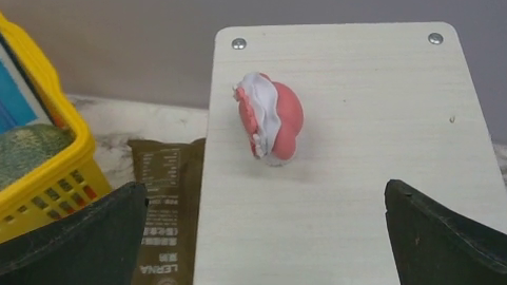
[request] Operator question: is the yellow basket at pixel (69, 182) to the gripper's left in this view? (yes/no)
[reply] yes
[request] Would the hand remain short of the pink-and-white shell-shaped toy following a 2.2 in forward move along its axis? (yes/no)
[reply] yes
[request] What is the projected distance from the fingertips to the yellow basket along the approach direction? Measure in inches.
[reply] 6.9 in
